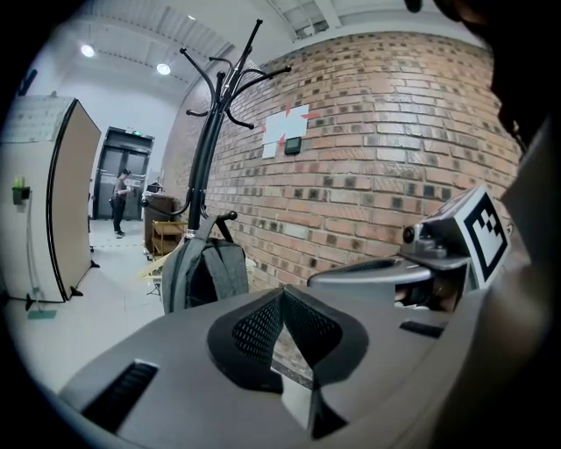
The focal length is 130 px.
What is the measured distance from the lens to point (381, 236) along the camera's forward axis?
40.8 centimetres

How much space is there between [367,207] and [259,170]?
0.601 m

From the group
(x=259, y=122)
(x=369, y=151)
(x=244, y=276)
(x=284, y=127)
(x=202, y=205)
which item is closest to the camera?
(x=202, y=205)

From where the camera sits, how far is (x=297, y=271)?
1.943 feet

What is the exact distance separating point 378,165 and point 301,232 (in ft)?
1.378

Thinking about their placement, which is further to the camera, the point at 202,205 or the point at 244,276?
the point at 244,276

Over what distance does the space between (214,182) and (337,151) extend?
975mm

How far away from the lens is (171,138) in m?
2.602

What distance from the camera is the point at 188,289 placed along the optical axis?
194mm

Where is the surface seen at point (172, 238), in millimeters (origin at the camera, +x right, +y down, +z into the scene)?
(-1436, 198, 1432)

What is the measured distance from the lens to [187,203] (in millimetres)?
304

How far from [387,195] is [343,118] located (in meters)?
0.394

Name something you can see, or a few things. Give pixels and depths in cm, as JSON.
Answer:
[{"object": "backpack", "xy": [203, 273], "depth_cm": 22.4}]

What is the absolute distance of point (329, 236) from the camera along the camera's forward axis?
51.8 cm

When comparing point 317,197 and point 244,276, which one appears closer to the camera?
point 244,276

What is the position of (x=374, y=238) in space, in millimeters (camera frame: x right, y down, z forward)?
(337, 55, 422)

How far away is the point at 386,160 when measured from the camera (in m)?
0.392

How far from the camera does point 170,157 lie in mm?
2296
